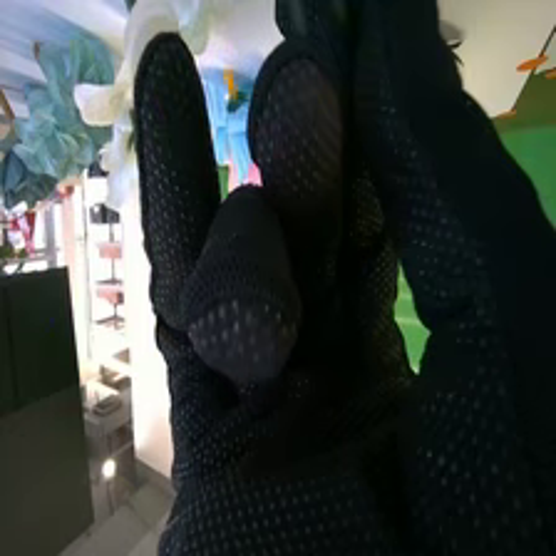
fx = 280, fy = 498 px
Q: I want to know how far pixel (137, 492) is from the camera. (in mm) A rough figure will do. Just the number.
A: 3530
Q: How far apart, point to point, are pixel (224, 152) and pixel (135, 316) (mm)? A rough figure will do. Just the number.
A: 3829
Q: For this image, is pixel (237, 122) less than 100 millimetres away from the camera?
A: No.
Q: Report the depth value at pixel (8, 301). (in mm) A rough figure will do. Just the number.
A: 556
